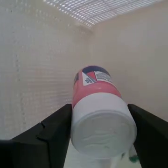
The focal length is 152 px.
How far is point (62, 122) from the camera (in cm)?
7.9
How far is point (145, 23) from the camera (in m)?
0.157
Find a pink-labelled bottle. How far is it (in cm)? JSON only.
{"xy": [97, 105], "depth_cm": 8.4}
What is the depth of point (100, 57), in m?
0.186
